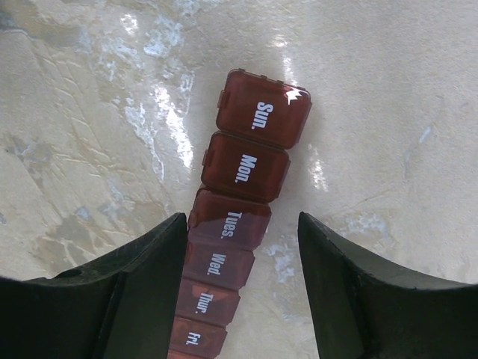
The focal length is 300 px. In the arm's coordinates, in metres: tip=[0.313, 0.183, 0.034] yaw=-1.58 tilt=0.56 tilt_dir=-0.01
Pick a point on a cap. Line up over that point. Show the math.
Cap: at (264, 110)
Going straight down, the gripper lands at: (242, 219)
Gap right in the image ≈ 0.010 m
Gap up in the image ≈ 0.054 m
Image right, in the arm's axes = (cos(yaw), sin(yaw)) = (cos(-1.58), sin(-1.58)) = (-0.009, -1.000)
Image up, in the arm's axes = (-sin(yaw), cos(yaw)) = (1.000, -0.009)
Move = gap right · image right + gap up · image up = 0.010 · (-0.009, -1.000) + 0.054 · (1.000, -0.009) = (0.054, -0.010) m
New position = tip + move = (0.313, 0.183) + (0.054, -0.010) = (0.367, 0.173) m
Distance to move = √(0.054² + (-0.010)²) = 0.055 m
Already lined up (within 0.02 m)? 0.055 ≥ 0.02, so no
